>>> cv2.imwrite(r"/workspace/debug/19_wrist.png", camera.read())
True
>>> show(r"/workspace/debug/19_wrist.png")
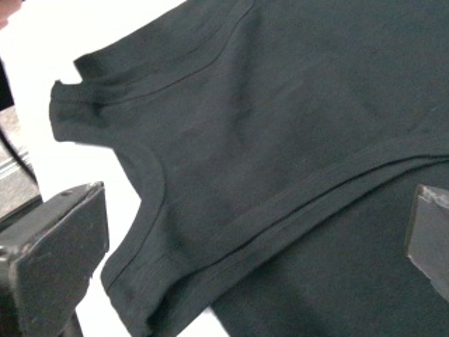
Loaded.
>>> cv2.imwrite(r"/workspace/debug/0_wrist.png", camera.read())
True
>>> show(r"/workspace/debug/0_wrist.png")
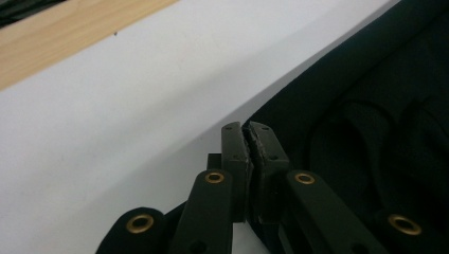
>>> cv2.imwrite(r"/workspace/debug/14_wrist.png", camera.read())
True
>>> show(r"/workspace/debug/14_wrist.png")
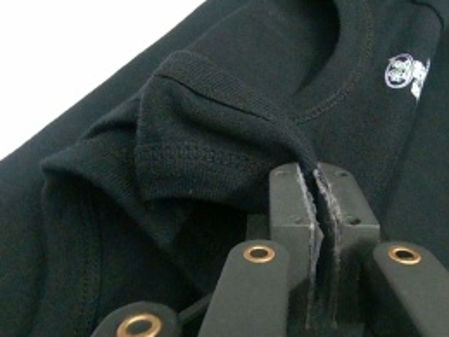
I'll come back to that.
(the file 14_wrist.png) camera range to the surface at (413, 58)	16.2 cm
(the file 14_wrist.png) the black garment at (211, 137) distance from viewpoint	11.6 cm
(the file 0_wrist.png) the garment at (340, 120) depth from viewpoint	16.5 cm
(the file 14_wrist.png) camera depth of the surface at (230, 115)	11.4 cm
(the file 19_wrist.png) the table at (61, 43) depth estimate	34.8 cm
